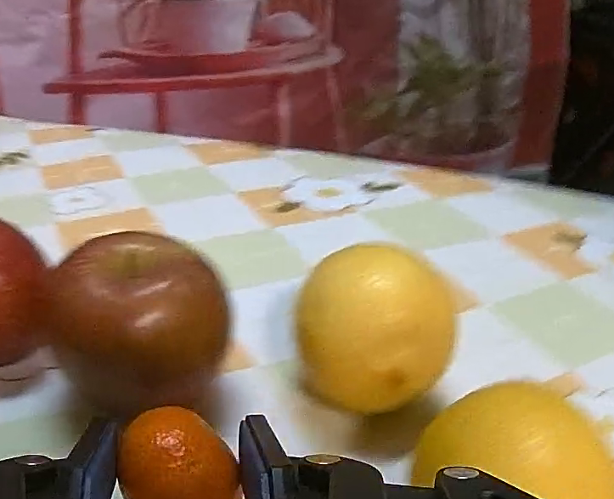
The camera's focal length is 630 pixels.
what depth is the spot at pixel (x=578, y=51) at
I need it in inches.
That's 47.4 in.
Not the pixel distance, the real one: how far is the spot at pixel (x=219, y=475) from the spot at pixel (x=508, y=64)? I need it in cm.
Just about 113.7 cm.
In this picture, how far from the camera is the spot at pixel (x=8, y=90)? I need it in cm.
That's 80.1 cm.
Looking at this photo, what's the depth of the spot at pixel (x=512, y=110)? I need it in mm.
About 1171 mm.
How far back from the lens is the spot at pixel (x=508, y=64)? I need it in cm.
About 112.2 cm from the camera.
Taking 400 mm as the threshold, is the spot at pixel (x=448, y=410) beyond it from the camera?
No
